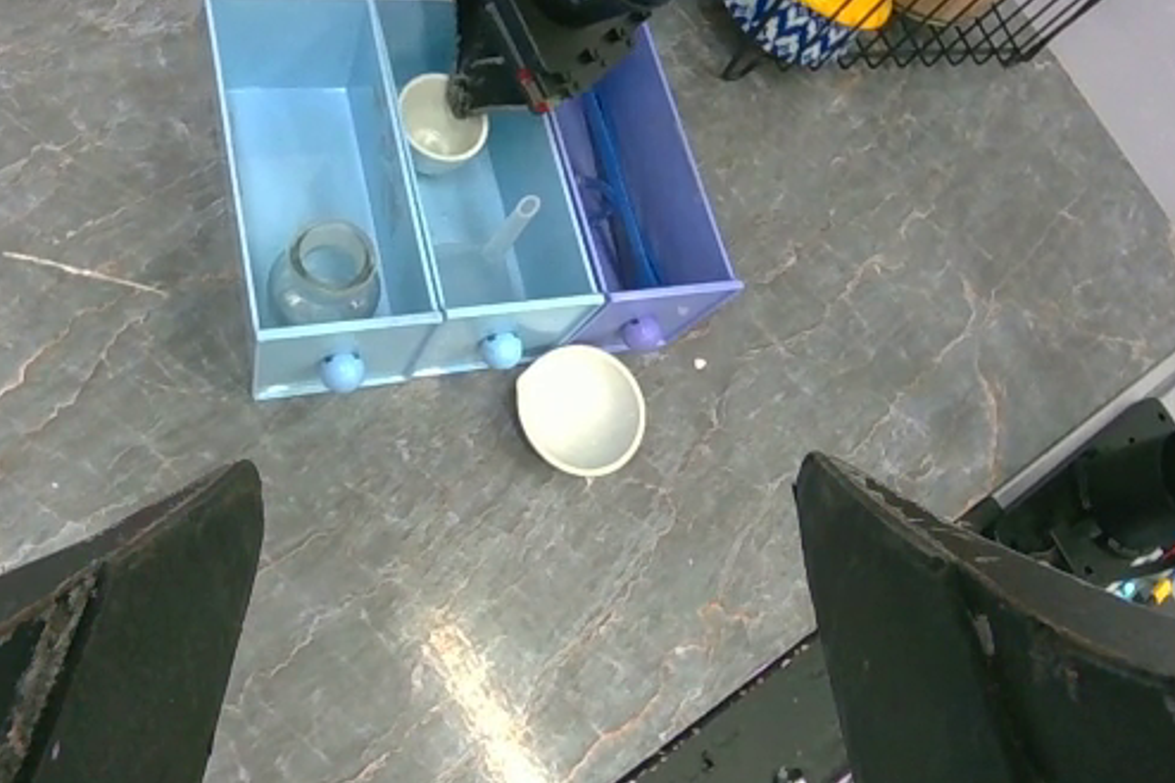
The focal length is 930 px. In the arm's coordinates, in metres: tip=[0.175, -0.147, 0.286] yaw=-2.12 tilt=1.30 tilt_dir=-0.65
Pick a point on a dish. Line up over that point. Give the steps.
Dish: pixel (443, 117)
Where the gripper would land: (309, 654)
Error right in the picture: about 0.038 m
Error up in the picture: about 0.254 m
Picture right, in the arm's axes = (cos(yaw), sin(yaw)) = (cos(-2.12), sin(-2.12)) = (-0.522, -0.853)
Picture up, in the arm's axes = (-sin(yaw), cos(yaw)) = (0.853, -0.522)
Move = error right * picture right + error up * picture up = 0.038 * (-0.522, -0.853) + 0.254 * (0.853, -0.522) = (0.197, -0.165) m
Target = tip + move = (0.175, -0.147) + (0.197, -0.165) = (0.372, -0.312) m
Distance to move = sqrt(0.197^2 + (-0.165)^2) = 0.257 m
Lined up to begin with (within 0.02 m)? 0.257 >= 0.02, so no
